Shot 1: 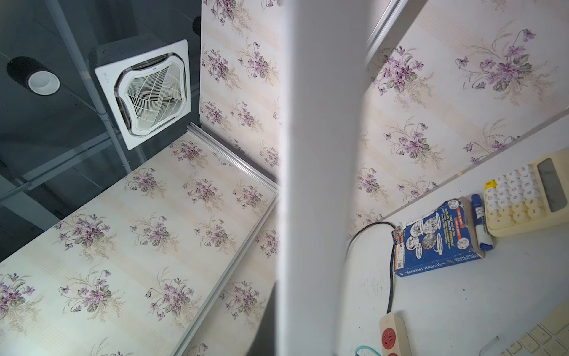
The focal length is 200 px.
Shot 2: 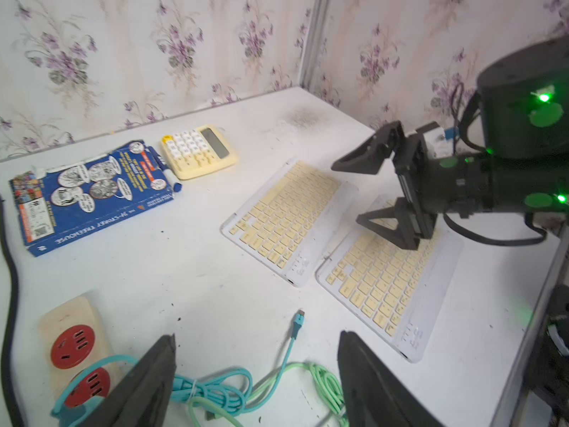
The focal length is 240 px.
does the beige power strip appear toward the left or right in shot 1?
right

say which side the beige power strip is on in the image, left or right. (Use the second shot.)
left

